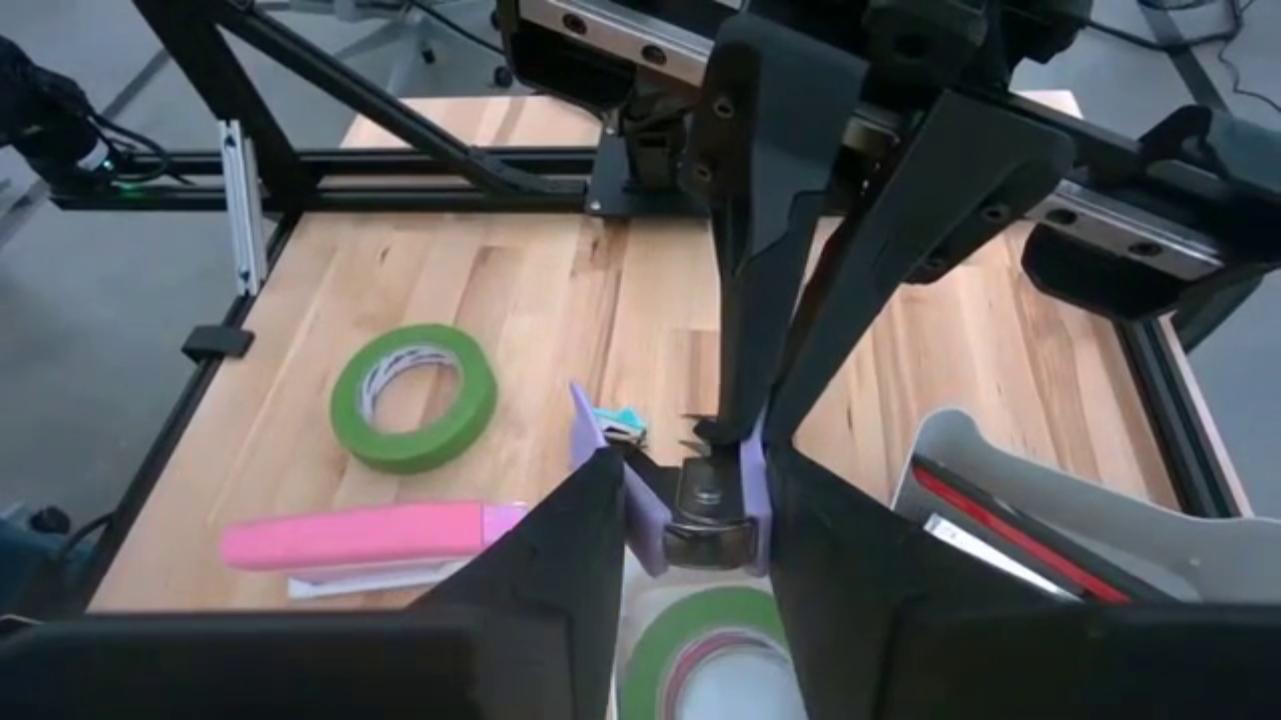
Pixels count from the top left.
Looking at the green tape roll at [403, 453], how wide is it?
A. 206 millimeters B. 68 millimeters C. 358 millimeters D. 118 millimeters
D

From where this photo was taken, how far away is the green tape roll at [403, 453]?
A. 458 millimeters B. 1905 millimeters C. 934 millimeters
A

